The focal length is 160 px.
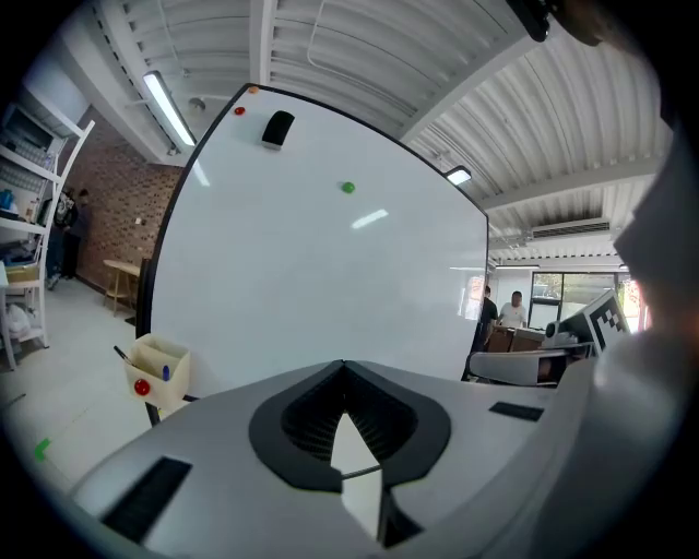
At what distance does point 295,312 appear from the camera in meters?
0.368

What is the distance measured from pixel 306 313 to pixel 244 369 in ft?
0.672

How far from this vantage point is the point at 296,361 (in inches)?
14.60

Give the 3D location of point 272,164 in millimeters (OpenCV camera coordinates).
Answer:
(-185, -275, 334)

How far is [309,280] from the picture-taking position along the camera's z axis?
0.379 m

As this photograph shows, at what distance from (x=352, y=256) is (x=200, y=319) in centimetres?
38.9

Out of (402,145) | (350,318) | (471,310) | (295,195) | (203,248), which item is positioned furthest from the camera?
(471,310)

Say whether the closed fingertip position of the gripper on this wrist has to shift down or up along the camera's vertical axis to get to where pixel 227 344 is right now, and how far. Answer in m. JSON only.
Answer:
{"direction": "down", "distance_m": 0.098}

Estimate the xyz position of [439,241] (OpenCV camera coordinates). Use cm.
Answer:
(33.5, -13.1, 55.6)

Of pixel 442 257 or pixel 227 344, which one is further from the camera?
pixel 442 257

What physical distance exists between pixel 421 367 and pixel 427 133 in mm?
2208

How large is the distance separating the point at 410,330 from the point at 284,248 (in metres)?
0.452

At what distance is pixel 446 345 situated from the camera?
1.987 ft

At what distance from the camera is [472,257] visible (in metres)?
0.660

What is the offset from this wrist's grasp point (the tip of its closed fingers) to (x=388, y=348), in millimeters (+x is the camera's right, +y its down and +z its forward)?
(115, 170, 370)

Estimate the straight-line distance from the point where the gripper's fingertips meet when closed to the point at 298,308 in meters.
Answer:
0.290

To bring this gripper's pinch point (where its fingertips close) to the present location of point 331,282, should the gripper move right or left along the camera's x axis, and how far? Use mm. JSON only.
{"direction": "left", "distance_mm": 50}

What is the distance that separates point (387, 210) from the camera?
461mm

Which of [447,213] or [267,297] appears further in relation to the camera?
[447,213]

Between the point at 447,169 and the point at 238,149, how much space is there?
2528 millimetres

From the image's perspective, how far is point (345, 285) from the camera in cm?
41.5

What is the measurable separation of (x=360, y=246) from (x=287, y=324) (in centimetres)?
26.8

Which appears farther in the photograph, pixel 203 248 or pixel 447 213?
pixel 447 213

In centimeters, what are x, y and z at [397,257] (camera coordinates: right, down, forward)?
(14.4, -6.0, 47.6)

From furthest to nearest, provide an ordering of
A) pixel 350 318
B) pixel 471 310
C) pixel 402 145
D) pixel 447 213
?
pixel 471 310 → pixel 447 213 → pixel 402 145 → pixel 350 318

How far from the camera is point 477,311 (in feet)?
2.314

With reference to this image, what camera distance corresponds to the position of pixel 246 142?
304 mm
